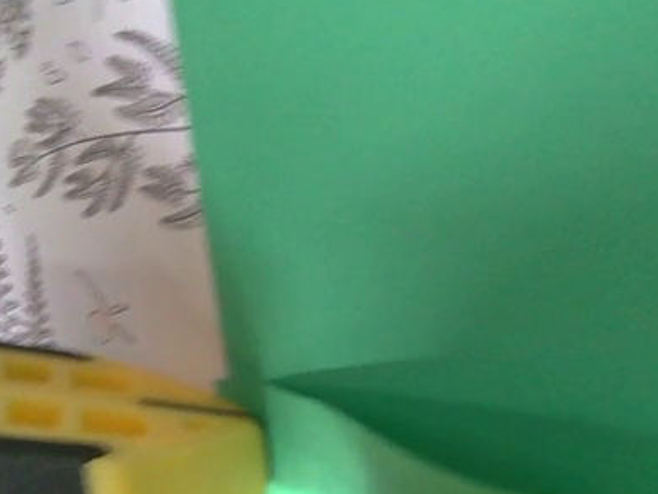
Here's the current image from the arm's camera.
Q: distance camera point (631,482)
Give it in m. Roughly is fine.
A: 0.08 m.
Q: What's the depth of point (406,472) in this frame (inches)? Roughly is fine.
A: 4 in.
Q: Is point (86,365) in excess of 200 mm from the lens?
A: No.
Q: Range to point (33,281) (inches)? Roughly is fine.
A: 6 in.
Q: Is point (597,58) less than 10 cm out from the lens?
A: Yes.
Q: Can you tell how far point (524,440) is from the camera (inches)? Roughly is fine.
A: 4 in.
